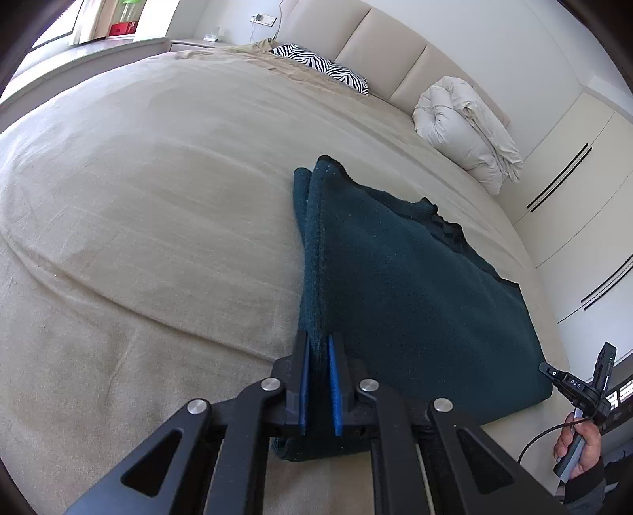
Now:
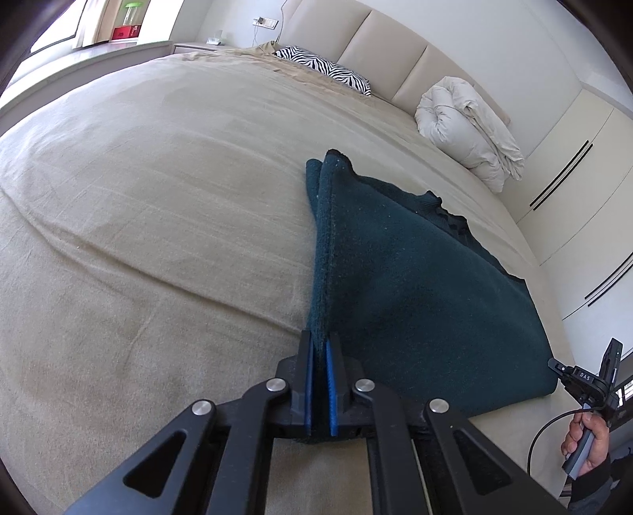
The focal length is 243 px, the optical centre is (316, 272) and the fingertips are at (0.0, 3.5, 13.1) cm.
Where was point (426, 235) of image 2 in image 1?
[419, 242]
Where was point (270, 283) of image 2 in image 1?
[249, 311]
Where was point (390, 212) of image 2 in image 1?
[382, 218]
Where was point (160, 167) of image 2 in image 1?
[138, 183]
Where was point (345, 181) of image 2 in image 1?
[335, 186]
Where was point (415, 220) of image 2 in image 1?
[408, 227]
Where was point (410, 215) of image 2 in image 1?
[403, 222]
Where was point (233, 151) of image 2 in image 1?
[216, 161]
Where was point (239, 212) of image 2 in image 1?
[217, 233]
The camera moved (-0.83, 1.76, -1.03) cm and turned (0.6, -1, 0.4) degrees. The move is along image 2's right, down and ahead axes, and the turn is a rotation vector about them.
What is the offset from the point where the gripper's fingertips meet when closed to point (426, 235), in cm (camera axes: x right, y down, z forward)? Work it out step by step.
Match in image 1: (419, 242)
Lens distortion: small
Without the rotation = (419, 242) rotated by (-0.6, 1, -0.4) degrees = (424, 244)
Parallax in y = 244 - 235 = 9 px, too small to triangulate
Estimated depth ~ 25.1 cm
Right of the camera ~ 12.3 cm
Down from the camera ~ -4.1 cm
Offset = (right, down, depth) - fingertips = (12.3, -4.1, 25.1) - (0.0, 3.5, 13.1) = (12.3, -7.6, 12.0) cm
Would closing now pinch that exact spot? no
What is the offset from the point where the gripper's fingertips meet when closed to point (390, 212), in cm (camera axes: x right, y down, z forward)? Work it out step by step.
Match in image 1: (382, 218)
Lens distortion: too large to triangulate
Estimated depth ~ 24.6 cm
Right of the camera ~ 7.8 cm
Down from the camera ~ -6.4 cm
Offset = (right, down, depth) - fingertips = (7.8, -6.4, 24.6) - (0.0, 3.5, 13.1) = (7.8, -9.9, 11.5) cm
Would closing now pinch that exact spot? no
